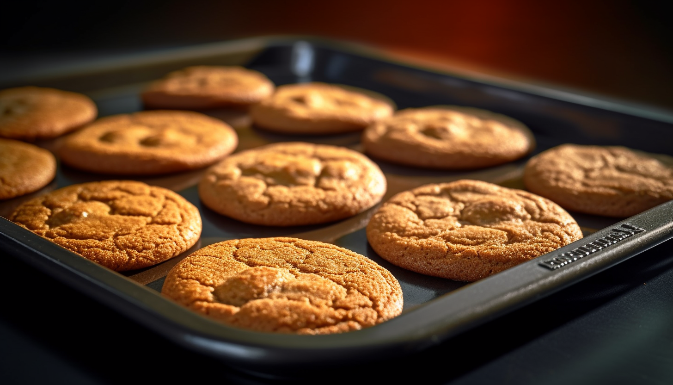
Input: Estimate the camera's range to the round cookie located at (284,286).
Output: Around 30.9 centimeters.
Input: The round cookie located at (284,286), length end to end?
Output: 7.4 centimeters end to end.
